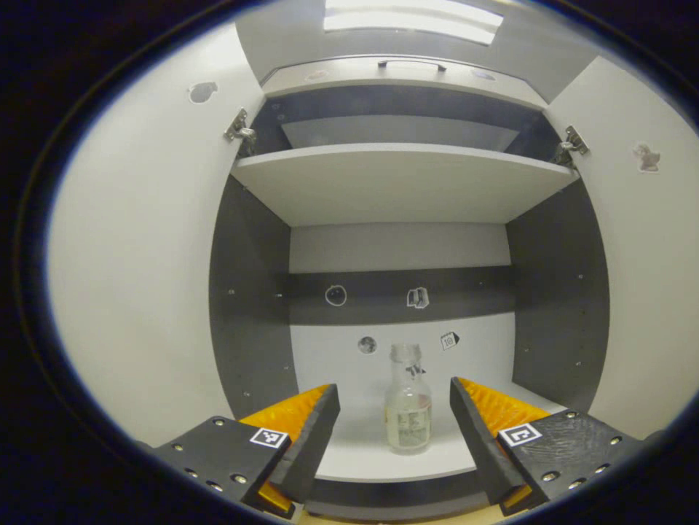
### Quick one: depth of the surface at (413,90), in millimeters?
Approx. 264 millimeters

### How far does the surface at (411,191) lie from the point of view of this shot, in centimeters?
Approx. 34.6 centimeters

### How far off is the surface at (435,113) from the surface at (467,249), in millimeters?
Approx. 335 millimeters

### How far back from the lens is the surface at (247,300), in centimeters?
Approx. 32.6 centimeters

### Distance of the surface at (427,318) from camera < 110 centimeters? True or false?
True

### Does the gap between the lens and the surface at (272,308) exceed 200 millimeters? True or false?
True

